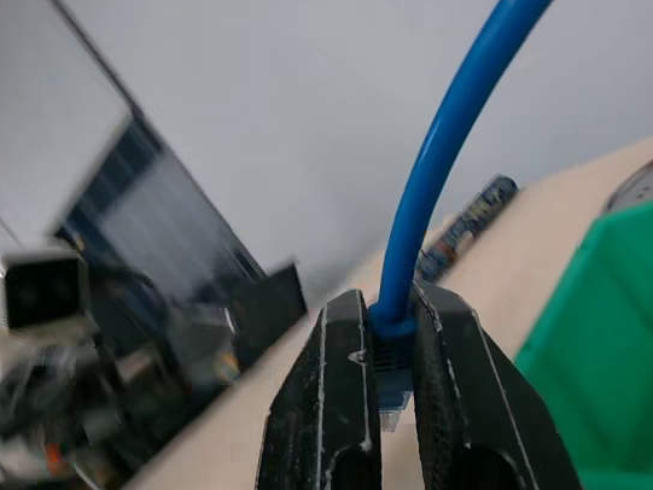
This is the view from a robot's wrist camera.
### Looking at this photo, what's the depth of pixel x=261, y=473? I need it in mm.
Close to 59 millimetres.

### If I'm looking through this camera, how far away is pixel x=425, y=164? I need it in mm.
Around 71 millimetres.

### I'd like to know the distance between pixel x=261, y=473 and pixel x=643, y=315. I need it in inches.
About 10.0 inches apart.

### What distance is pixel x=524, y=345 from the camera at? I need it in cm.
The depth is 20.8 centimetres.

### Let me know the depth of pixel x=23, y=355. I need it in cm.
Maybe 24.8 centimetres.

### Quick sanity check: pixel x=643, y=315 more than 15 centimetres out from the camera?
yep

